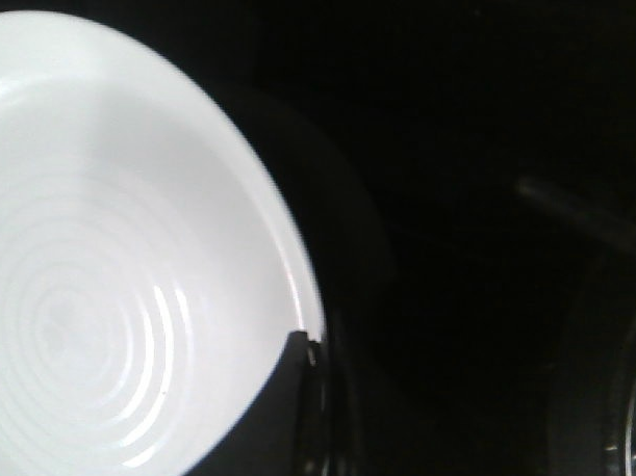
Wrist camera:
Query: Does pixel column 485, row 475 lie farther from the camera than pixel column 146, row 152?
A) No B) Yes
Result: A)
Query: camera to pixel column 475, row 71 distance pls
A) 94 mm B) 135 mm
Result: B)
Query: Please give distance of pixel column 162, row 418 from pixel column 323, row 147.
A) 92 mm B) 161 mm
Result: A)
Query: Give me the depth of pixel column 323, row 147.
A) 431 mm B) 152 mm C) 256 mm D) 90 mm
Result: B)
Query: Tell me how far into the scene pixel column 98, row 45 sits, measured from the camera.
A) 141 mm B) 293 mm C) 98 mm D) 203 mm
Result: A)
